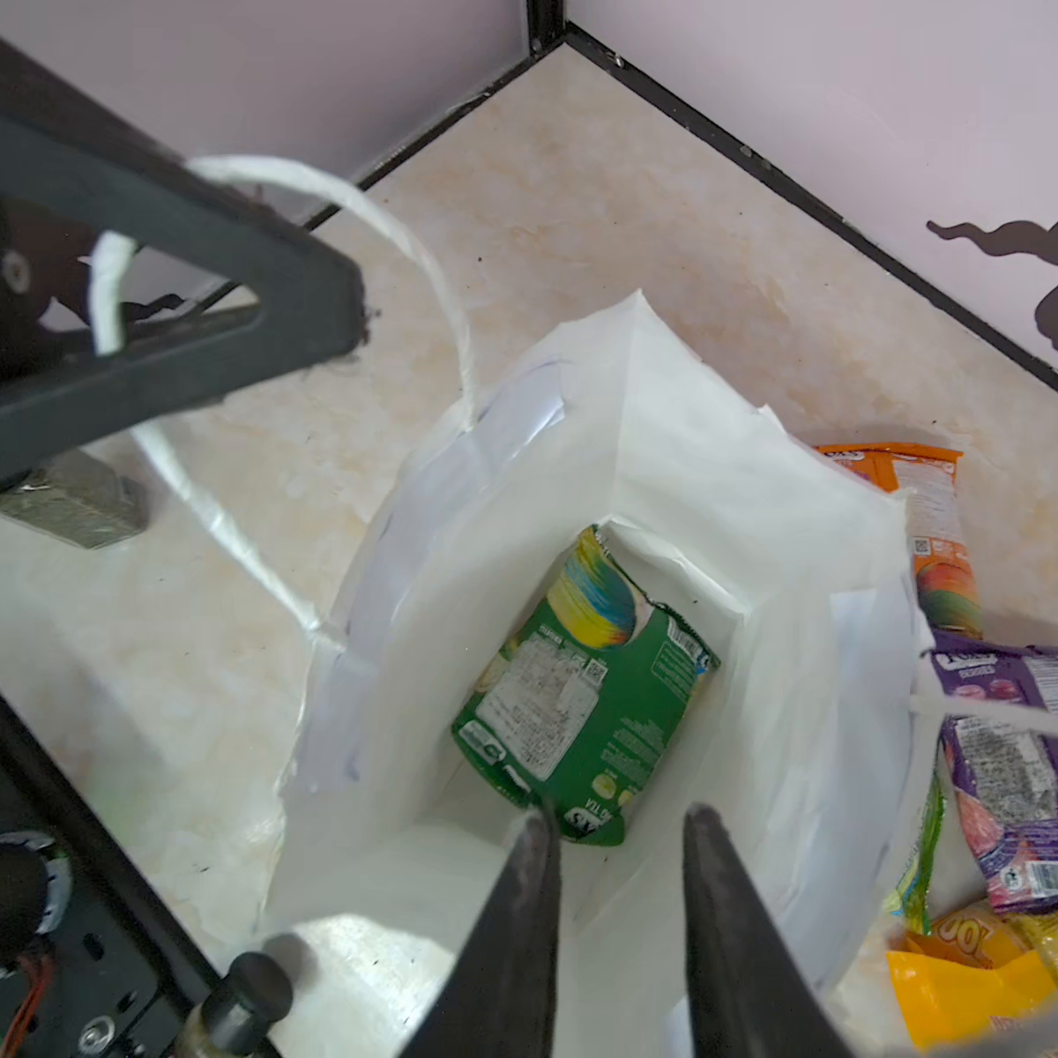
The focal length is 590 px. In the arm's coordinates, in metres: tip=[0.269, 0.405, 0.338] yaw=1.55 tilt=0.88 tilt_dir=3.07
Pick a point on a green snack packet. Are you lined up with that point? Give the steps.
Green snack packet: at (582, 685)
Where the gripper would land, going straight down: (581, 794)
Offset right in the image: about 0.000 m
Offset up in the image: about 0.058 m
Image right, in the arm's axes = (cos(yaw), sin(yaw)) = (cos(1.55), sin(1.55)) = (0.021, 1.000)
Image up, in the arm's axes = (-sin(yaw), cos(yaw)) = (-1.000, 0.021)
Move = offset right * image right + offset up * image up = 0.000 * (0.021, 1.000) + 0.058 * (-1.000, 0.021) = (-0.058, 0.001) m
New position = tip + move = (0.269, 0.405) + (-0.058, 0.001) = (0.211, 0.406) m
Distance to move = sqrt((-0.058)^2 + 0.001^2) = 0.058 m
Lined up (within 0.02 m)? 0.058 >= 0.02, so no
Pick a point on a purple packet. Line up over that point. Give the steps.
Purple packet: at (1023, 760)
Where the gripper would land, going straight down: (581, 794)
Offset right in the image: about 0.276 m
Offset up in the image: about 0.017 m
Image right, in the arm's axes = (cos(yaw), sin(yaw)) = (cos(1.55), sin(1.55)) = (0.021, 1.000)
Image up, in the arm's axes = (-sin(yaw), cos(yaw)) = (-1.000, 0.021)
Move = offset right * image right + offset up * image up = 0.276 * (0.021, 1.000) + 0.017 * (-1.000, 0.021) = (-0.011, 0.276) m
New position = tip + move = (0.269, 0.405) + (-0.011, 0.276) = (0.258, 0.681) m
Distance to move = sqrt((-0.011)^2 + 0.276^2) = 0.276 m
Lined up before moving (within 0.02 m)? 0.276 >= 0.02, so no
